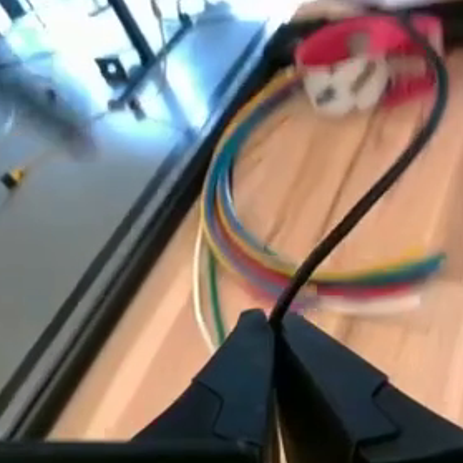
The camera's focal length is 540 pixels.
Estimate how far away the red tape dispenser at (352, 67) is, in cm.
46.7
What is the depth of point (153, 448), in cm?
3.6
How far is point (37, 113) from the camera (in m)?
3.18
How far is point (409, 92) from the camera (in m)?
0.49
